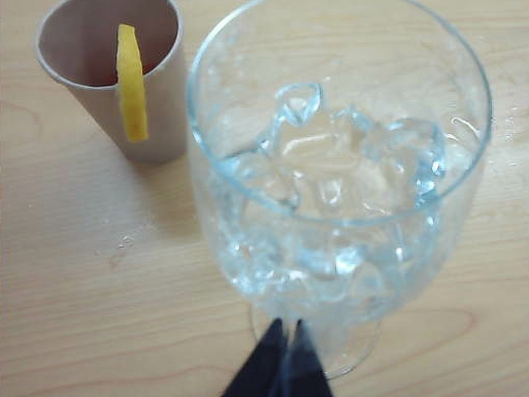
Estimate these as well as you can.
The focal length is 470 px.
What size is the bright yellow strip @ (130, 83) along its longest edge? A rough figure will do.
~5cm
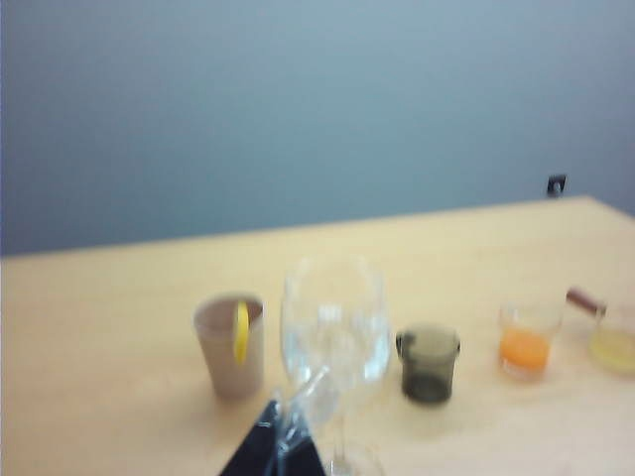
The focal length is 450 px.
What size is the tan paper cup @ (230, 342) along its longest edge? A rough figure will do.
~11cm
